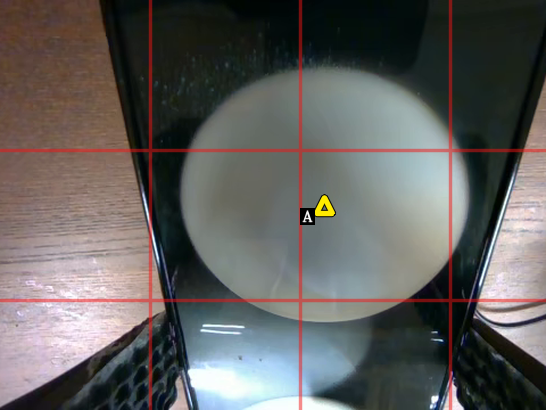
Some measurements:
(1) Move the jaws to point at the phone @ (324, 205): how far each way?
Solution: right by 1 mm; up by 40 mm
